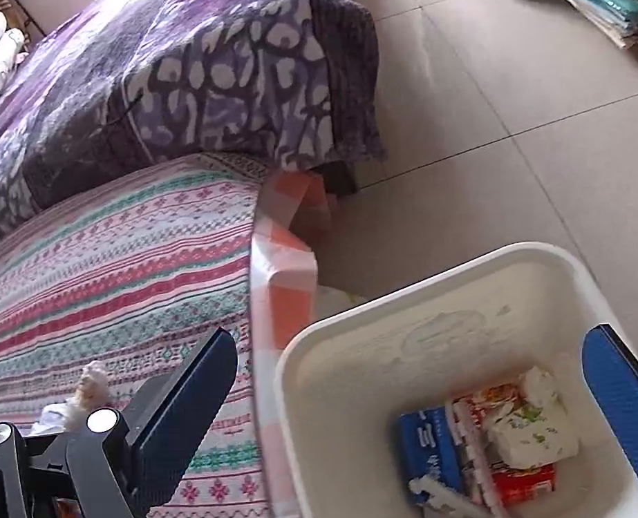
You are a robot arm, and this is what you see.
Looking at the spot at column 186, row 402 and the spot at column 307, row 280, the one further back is the spot at column 307, row 280.
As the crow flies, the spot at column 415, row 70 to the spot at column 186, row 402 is 90.3 cm.
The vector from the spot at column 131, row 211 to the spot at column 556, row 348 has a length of 48.6 cm.
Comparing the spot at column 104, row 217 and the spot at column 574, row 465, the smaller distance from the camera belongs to the spot at column 574, row 465.
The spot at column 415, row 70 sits 84.3 cm from the camera.
